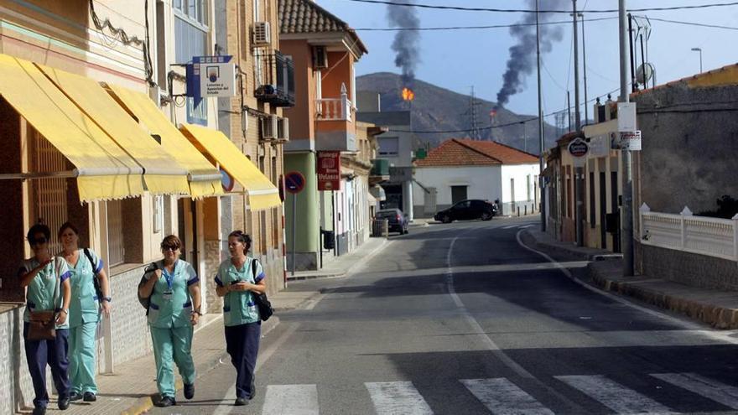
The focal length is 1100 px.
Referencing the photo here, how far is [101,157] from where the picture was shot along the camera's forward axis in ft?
35.4

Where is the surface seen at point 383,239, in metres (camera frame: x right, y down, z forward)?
(0.80, 1.74, 60.00)

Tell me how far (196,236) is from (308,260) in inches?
642

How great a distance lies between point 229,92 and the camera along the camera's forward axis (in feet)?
60.3

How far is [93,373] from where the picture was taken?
36.4ft

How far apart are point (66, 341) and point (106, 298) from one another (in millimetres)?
694

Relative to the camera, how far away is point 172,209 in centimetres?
1761

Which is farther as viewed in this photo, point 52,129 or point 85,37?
point 85,37

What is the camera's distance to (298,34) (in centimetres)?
3759

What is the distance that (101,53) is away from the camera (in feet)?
45.9

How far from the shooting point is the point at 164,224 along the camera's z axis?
57.3 ft

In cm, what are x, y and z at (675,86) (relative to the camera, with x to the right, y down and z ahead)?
(746, -294, 2667)

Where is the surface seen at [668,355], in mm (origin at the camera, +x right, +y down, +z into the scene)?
(3757, 1860, 13734)

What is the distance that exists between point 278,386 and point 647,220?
16.5 metres

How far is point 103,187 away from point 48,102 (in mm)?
1098

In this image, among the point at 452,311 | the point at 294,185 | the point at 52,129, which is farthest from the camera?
the point at 294,185

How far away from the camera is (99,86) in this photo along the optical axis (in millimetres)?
13344

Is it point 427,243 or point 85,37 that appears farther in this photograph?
point 427,243

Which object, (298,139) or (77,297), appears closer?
(77,297)

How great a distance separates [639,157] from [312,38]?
14.4 metres

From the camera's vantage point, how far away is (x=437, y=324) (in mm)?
18531

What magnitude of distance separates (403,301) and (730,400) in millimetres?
13824

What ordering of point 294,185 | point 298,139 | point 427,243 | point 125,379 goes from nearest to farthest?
point 125,379
point 294,185
point 298,139
point 427,243
